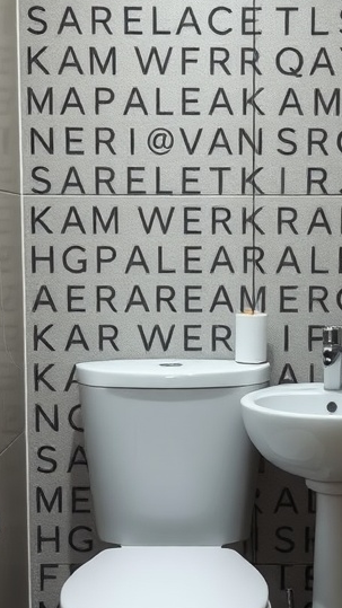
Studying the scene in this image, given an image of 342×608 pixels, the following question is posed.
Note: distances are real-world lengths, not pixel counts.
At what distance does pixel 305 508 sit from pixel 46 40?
3.98 feet

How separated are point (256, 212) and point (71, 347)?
1.72 ft

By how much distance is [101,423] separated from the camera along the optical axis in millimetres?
2202

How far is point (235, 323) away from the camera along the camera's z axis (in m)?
2.36

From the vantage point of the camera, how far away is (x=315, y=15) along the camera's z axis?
2.32 metres

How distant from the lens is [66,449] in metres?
2.42

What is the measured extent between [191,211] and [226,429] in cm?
51

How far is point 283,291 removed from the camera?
237 centimetres

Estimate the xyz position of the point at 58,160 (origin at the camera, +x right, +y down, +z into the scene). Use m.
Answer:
(-0.25, -0.32, 2.37)

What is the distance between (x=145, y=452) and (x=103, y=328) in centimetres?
34

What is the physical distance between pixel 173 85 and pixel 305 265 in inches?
19.7

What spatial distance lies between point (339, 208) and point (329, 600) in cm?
87

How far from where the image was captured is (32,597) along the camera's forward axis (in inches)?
96.2

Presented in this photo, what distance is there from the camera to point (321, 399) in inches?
85.8

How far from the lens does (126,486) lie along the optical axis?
2205 millimetres

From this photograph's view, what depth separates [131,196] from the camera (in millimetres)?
2367

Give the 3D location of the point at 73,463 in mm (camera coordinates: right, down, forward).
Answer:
(-226, 371, 2419)

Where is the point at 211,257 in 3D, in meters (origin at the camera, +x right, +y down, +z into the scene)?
(0.09, -0.10, 2.37)
